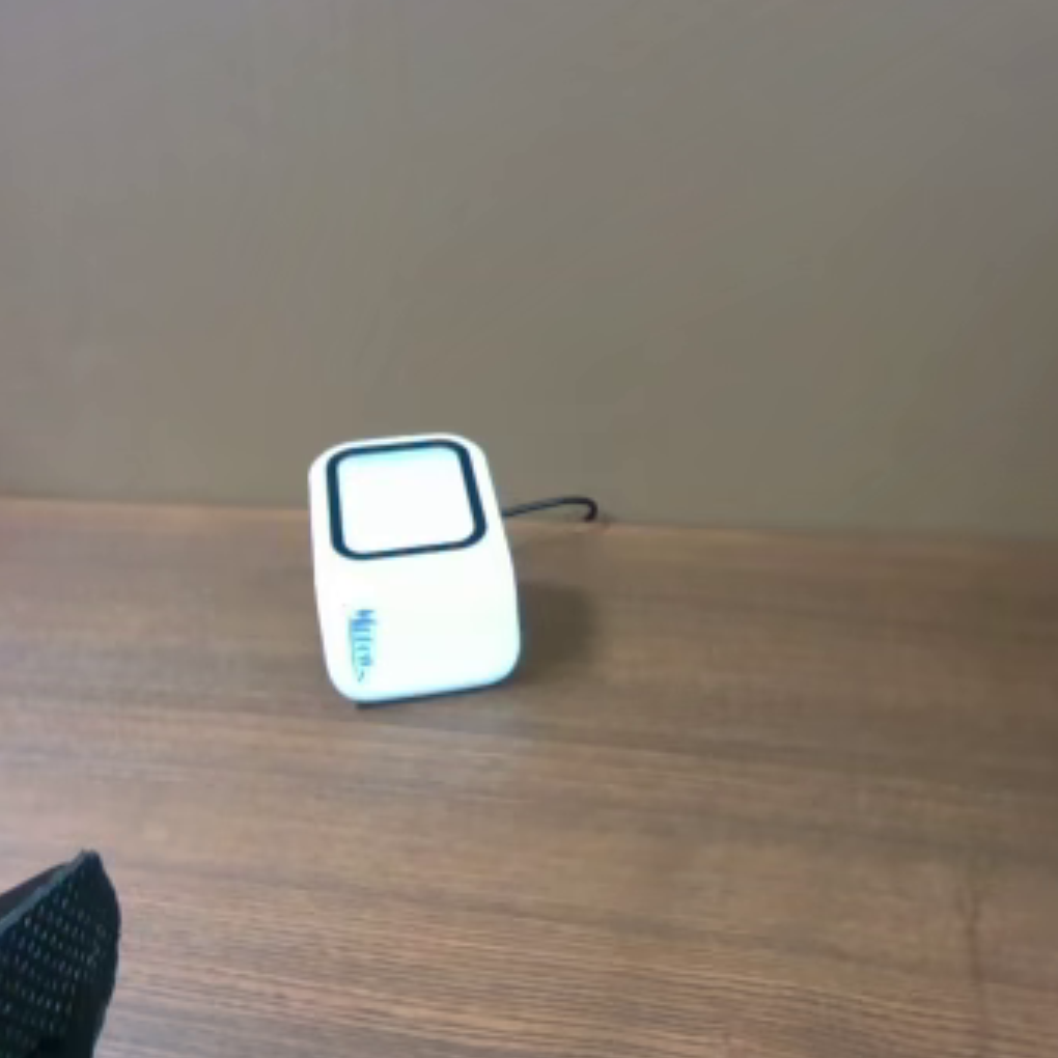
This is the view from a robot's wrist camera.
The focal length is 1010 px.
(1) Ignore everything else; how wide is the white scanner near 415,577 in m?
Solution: around 0.088m
